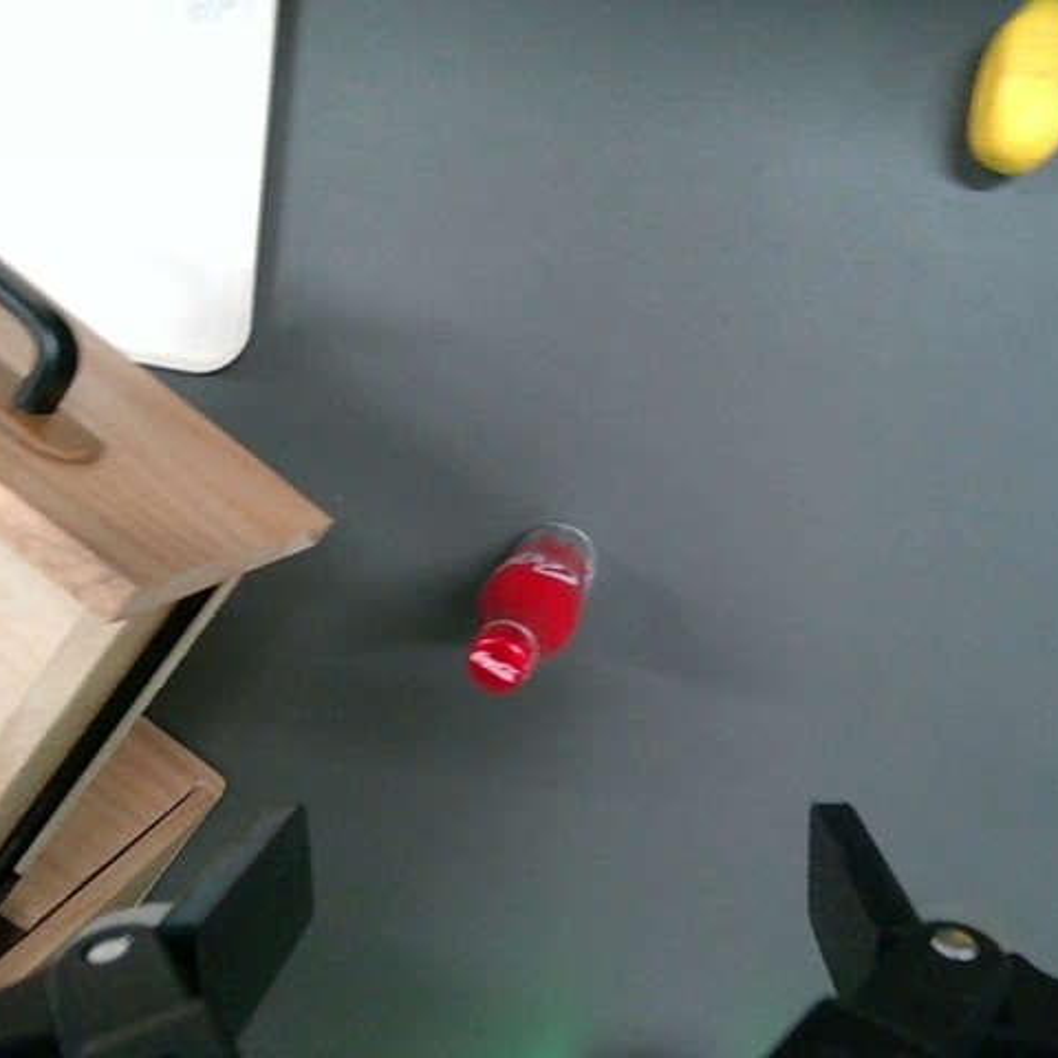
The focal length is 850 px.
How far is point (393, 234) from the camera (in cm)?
52.1
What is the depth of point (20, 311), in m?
0.267
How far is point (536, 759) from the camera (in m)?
0.589
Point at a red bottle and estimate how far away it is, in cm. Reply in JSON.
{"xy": [536, 589], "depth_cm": 43.0}
